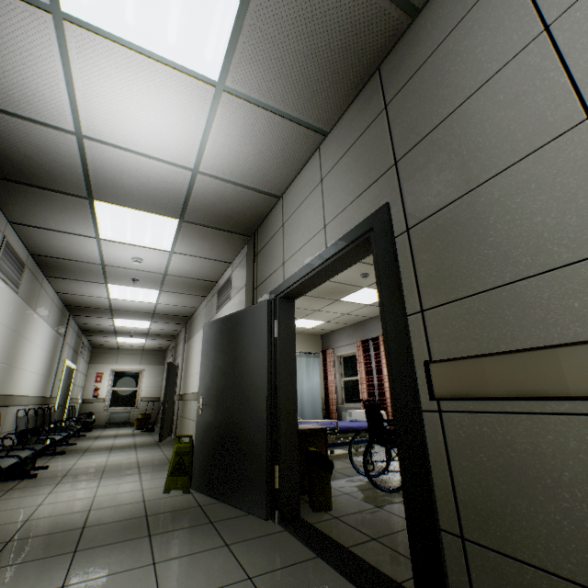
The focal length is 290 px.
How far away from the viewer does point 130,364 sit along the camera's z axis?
13453 millimetres

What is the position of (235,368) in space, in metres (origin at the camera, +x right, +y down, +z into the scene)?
(-0.67, 0.86, 3.38)

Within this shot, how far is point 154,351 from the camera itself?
14.1 m

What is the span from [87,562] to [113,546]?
237 millimetres

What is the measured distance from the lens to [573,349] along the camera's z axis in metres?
0.95

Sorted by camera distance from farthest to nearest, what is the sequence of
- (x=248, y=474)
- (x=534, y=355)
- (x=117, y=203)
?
(x=117, y=203) > (x=248, y=474) > (x=534, y=355)

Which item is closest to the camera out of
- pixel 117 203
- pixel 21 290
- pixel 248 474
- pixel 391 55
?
pixel 391 55

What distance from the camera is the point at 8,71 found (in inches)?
82.7

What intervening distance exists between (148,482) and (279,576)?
295 cm

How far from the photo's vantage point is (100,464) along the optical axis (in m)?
5.19

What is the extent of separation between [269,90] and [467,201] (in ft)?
5.77

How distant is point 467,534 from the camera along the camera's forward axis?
1208 millimetres

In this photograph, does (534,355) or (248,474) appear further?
(248,474)

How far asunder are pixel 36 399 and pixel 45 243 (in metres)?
3.63

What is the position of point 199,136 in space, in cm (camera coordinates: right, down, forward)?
(-85, -143, 266)

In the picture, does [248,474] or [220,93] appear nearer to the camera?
[220,93]

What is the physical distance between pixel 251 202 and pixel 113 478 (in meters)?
4.35

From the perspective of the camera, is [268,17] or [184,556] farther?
[184,556]

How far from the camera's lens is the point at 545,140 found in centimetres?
115

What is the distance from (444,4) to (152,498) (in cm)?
494

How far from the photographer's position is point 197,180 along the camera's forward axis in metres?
3.20

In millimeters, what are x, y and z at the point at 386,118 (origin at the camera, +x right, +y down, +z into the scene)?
(632, -1204, 2012)

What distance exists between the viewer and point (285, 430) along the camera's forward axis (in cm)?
280
